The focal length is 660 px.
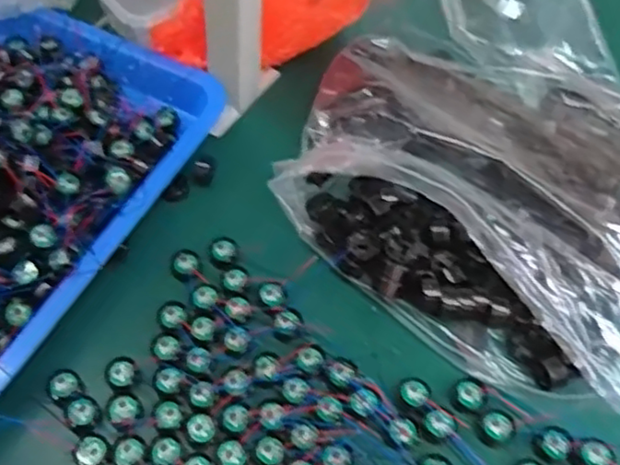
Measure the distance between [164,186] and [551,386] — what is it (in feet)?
0.926

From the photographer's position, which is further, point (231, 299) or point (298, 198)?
point (298, 198)

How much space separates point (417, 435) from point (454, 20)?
29.0 cm

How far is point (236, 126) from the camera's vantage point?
53.7 centimetres

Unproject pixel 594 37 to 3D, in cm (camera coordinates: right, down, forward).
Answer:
(21.8, -15.1, 54.1)

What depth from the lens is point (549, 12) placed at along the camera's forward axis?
1.713 ft

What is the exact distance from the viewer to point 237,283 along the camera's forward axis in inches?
17.66

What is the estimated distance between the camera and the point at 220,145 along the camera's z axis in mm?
526

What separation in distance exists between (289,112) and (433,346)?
0.763 ft

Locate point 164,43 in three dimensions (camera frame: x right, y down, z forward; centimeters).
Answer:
(-11.9, -15.3, 52.8)

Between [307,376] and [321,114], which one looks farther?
[321,114]

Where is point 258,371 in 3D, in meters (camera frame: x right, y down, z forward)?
(-0.033, 0.087, 0.414)

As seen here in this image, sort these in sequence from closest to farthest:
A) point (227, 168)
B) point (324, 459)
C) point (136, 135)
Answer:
1. point (324, 459)
2. point (136, 135)
3. point (227, 168)

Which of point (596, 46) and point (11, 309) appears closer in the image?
point (11, 309)

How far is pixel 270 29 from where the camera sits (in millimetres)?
520

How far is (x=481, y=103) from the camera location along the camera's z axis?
0.540m

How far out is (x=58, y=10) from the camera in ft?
1.782

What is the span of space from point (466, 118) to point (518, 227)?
0.127 m

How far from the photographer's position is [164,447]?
383mm

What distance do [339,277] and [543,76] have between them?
250 mm

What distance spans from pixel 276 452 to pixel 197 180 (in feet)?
0.707

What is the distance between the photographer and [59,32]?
1.787 feet

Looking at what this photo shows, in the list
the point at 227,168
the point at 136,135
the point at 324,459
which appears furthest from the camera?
the point at 227,168
